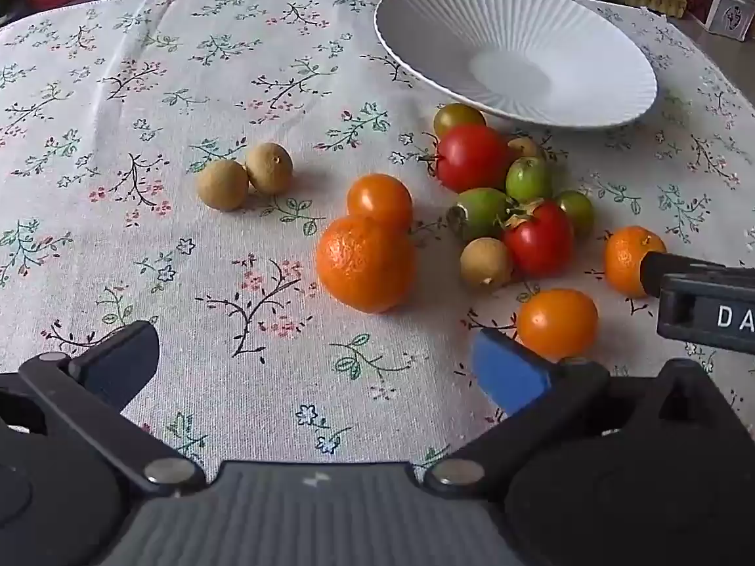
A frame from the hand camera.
<question>Teleop here, how wide is the large orange near (364, 263) so I can set the jaws?
a: 13.6 centimetres b: 4.4 centimetres c: 24.1 centimetres d: 7.7 centimetres</question>
<answer>b</answer>
<question>Please compare the smaller orange tomato near (375, 195) and the white ribbed plate near (514, 50) and say which is nearer to the camera.
a: the smaller orange tomato b: the white ribbed plate</question>
<answer>a</answer>
<question>Which is farther away in this picture, the large orange near (364, 263) or the red tomato near (474, 157)?
a: the large orange b: the red tomato</question>
<answer>b</answer>
<question>Can you measure the white ribbed plate near (514, 50) to the large orange near (364, 263)?
a: 13.2 centimetres b: 26.2 centimetres</question>
<answer>b</answer>
